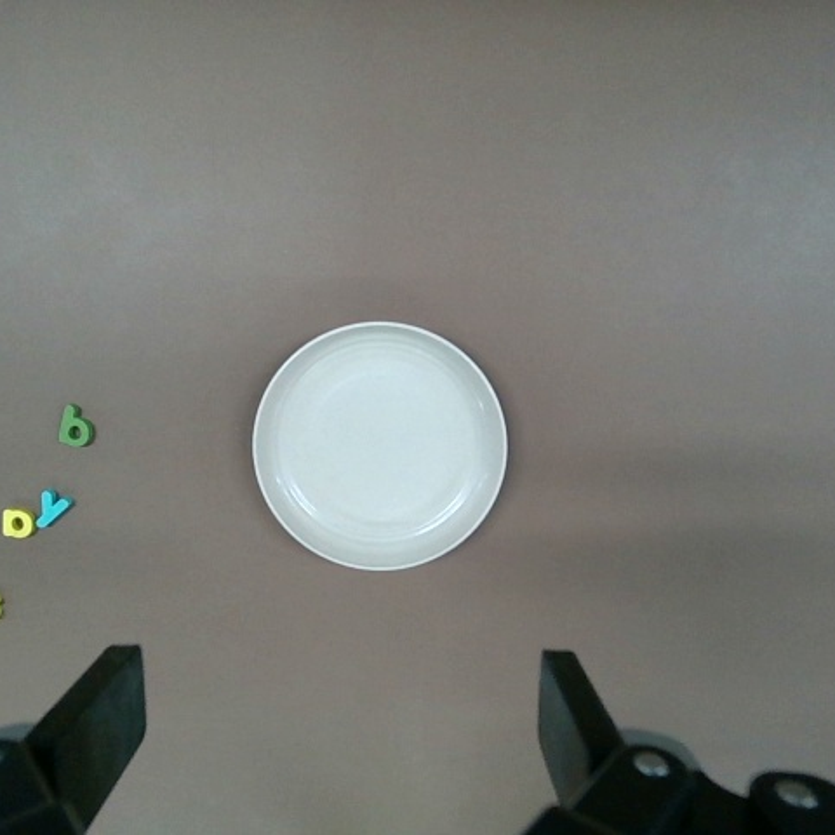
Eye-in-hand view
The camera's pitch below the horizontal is 81 deg.
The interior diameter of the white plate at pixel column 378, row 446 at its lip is 7 inches.
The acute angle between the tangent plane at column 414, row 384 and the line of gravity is 87 deg.
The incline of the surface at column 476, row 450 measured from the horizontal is 26 deg.
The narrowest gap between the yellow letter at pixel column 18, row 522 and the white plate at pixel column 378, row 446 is 8 inches.
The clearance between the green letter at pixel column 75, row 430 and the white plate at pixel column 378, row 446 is 5 inches.
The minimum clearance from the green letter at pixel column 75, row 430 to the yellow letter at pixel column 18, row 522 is 3 inches.
